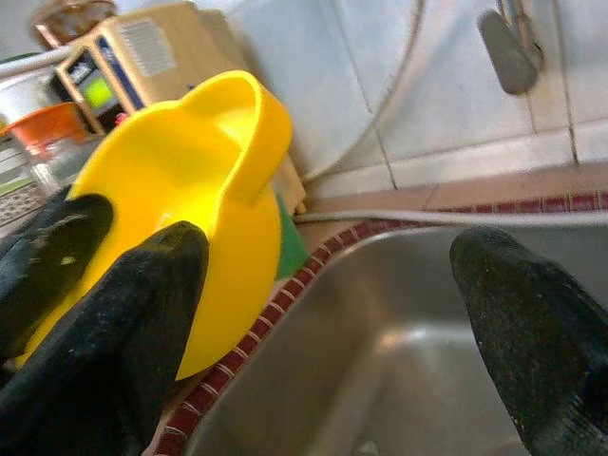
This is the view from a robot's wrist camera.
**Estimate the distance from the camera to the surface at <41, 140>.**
Approximately 39.9 centimetres.

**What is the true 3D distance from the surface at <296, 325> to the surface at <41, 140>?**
The distance is about 32.7 centimetres.

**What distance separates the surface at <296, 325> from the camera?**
Its depth is about 37.3 centimetres.

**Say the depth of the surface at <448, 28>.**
About 35.4 centimetres from the camera.

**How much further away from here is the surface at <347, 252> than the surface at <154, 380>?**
Roughly 35.1 centimetres.

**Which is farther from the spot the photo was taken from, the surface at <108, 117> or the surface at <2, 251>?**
The surface at <108, 117>, by depth.

